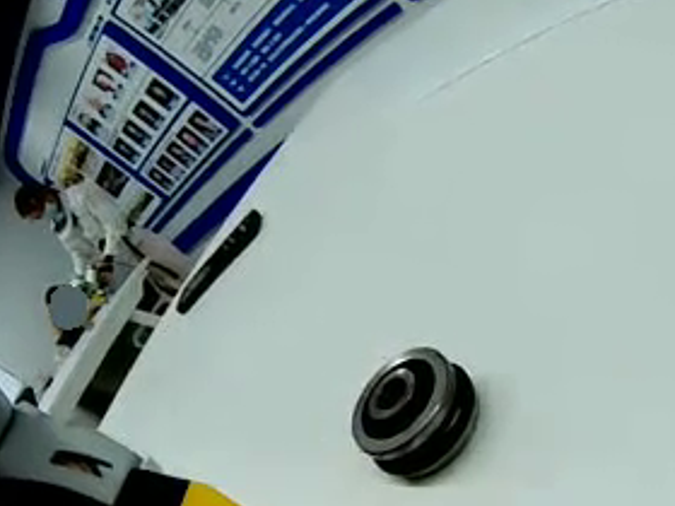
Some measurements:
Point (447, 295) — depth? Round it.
9in

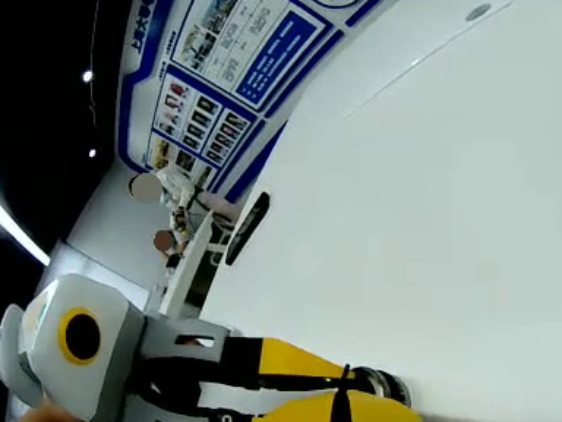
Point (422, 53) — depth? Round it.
13in

